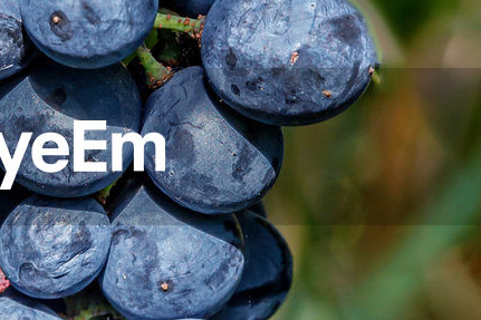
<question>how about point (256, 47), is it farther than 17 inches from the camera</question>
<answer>No.</answer>
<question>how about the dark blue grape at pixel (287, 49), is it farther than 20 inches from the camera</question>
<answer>No.</answer>
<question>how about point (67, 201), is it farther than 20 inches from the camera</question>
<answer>No.</answer>
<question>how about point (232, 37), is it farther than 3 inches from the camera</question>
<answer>Yes.</answer>
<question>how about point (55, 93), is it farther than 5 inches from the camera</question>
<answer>Yes.</answer>
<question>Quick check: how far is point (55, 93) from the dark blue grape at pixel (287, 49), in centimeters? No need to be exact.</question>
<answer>~3 centimeters.</answer>
